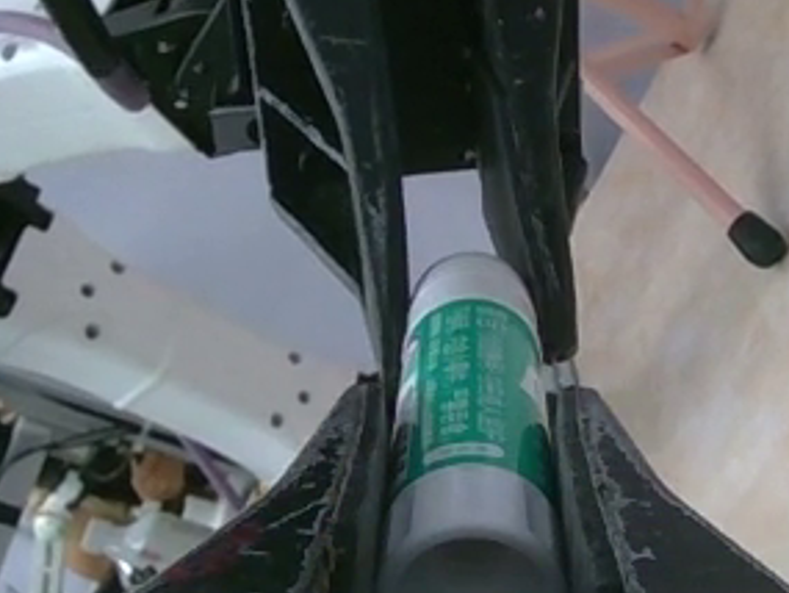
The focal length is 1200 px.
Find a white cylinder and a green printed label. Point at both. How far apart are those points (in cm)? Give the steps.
White cylinder: at (469, 580), depth ≈ 11.5 cm
Green printed label: at (469, 361), depth ≈ 14.6 cm
Offset across the image ≈ 1.8 cm
Depth offset = 14.6 - 11.5 = 3.1 cm
Total distance = sqrt(offset across the image^2 + depth offset^2) = sqrt(1.8^2 + 3.1^2) = 3.6 cm
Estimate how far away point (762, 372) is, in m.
0.553
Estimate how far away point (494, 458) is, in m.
0.126
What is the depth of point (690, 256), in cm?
67.3
